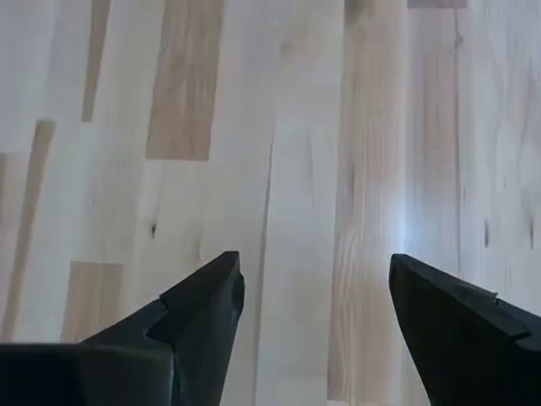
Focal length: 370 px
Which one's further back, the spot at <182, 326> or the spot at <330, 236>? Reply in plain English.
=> I'd go with the spot at <330, 236>.
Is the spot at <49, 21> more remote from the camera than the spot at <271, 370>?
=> yes
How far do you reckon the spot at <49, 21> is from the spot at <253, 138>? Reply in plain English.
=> About 0.190 m apart.
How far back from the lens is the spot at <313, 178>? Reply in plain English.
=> Close to 0.240 m.
